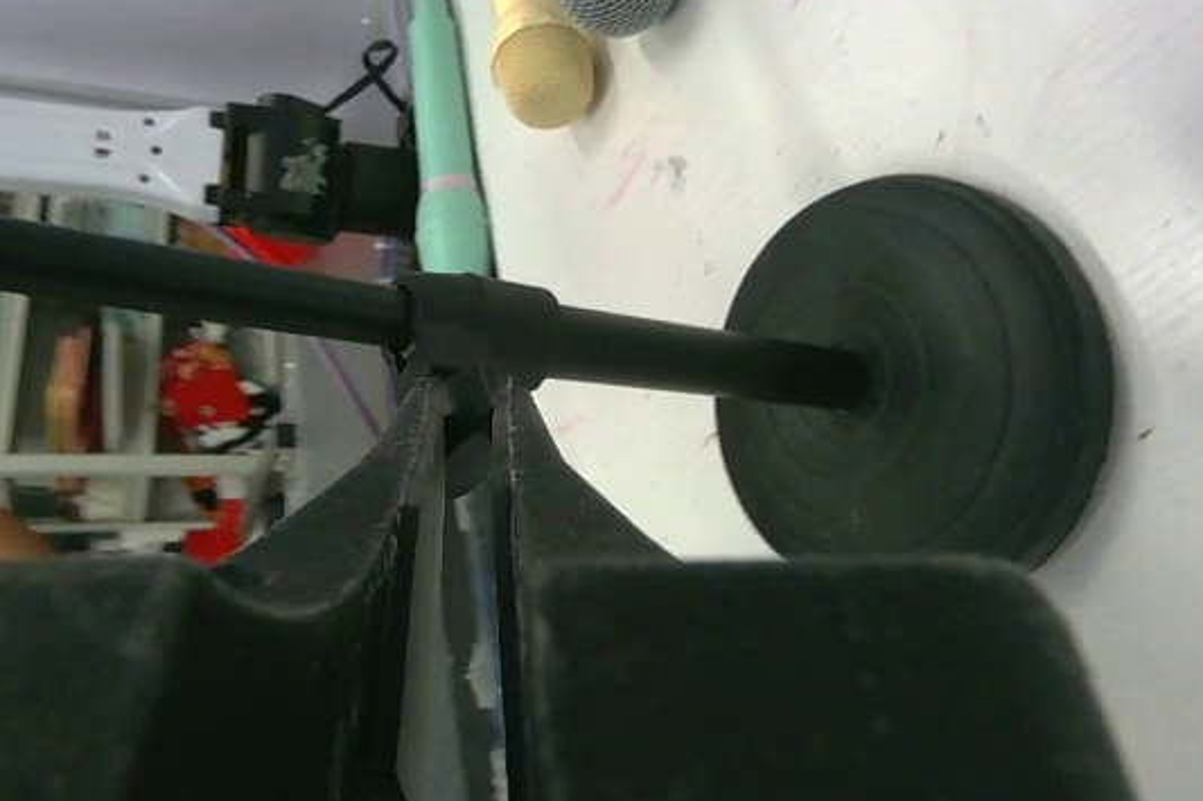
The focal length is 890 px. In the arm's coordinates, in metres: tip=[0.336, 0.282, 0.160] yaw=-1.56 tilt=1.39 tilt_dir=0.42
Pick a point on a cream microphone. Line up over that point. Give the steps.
Cream microphone: pixel (542, 57)
Where the gripper would land: (1007, 426)
Gap right in the picture ≈ -0.184 m
Gap up in the picture ≈ 0.182 m
Picture right, in the arm's axes = (cos(yaw), sin(yaw)) = (cos(-1.56), sin(-1.56)) = (0.011, -1.000)
Picture up, in the arm's axes = (-sin(yaw), cos(yaw)) = (1.000, 0.011)
Move = gap right × picture right + gap up × picture up = -0.184 × (0.011, -1.000) + 0.182 × (1.000, 0.011) = (0.180, 0.186) m
New position = tip + move = (0.336, 0.282) + (0.180, 0.186) = (0.516, 0.468) m
Length of the move = √(0.180² + 0.186²) = 0.259 m
Lined up already (within 0.02 m)? 0.259 ≥ 0.02, so no
